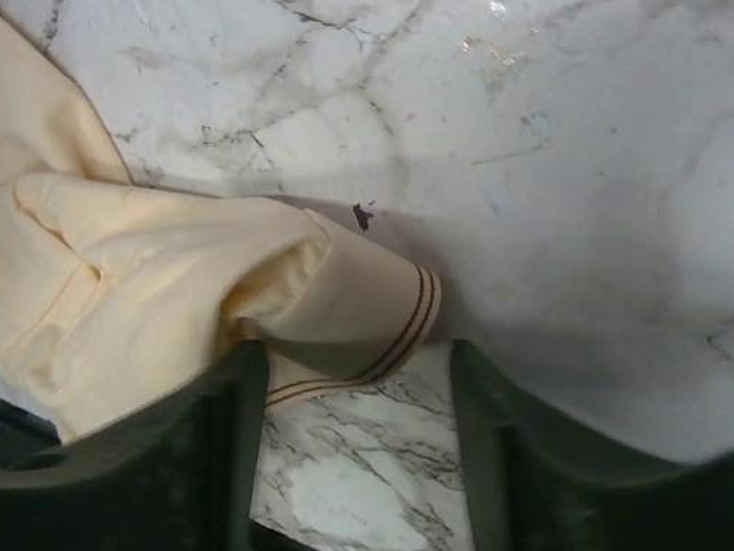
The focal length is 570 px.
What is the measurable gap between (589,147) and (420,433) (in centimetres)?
9.8

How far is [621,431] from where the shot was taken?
140 millimetres

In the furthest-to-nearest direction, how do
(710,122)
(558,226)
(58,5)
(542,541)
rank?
(58,5)
(558,226)
(710,122)
(542,541)

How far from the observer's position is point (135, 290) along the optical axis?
160 millimetres

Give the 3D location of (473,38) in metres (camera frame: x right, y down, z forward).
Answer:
(0.024, -0.053, 0.127)

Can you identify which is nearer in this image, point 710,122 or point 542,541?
point 542,541

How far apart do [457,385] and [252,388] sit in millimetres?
45

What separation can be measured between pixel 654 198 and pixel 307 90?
3.60 inches

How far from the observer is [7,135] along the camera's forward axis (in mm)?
212

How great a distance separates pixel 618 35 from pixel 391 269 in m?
0.070

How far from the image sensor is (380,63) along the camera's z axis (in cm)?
14.1

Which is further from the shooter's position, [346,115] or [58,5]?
[58,5]

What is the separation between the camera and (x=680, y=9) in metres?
0.105

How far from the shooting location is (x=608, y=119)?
118 millimetres

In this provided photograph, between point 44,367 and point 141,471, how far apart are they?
161 millimetres

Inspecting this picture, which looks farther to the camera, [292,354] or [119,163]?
[119,163]

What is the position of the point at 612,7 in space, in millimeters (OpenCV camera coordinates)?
(49, -53, 111)

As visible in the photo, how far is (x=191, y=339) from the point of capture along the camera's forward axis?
0.147 meters

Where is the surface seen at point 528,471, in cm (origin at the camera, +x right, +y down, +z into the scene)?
(2.0, 2.4, 6.8)

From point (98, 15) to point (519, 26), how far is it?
0.462 ft

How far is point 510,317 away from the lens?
0.477 feet

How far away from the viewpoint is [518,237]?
0.137m

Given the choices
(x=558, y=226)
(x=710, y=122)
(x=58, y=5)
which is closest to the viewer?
(x=710, y=122)
